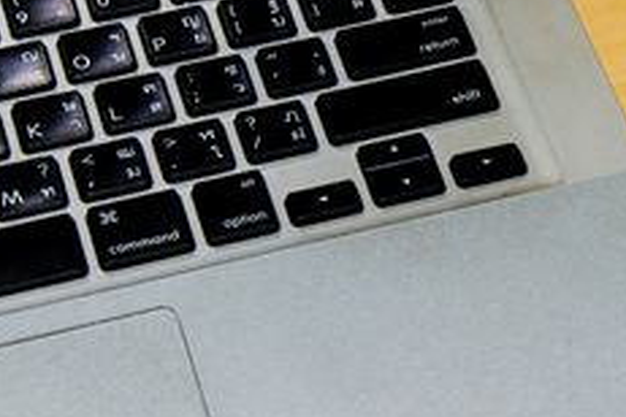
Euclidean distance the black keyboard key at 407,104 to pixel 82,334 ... 87 millimetres
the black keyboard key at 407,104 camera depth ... 561 millimetres
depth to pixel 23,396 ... 526 millimetres
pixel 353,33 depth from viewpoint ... 570 millimetres
